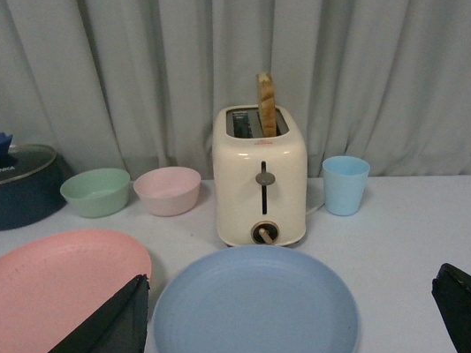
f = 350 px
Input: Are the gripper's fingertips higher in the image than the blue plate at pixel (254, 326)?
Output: yes
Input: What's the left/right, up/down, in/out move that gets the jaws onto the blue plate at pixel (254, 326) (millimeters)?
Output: left by 2, down by 262 and forward by 202
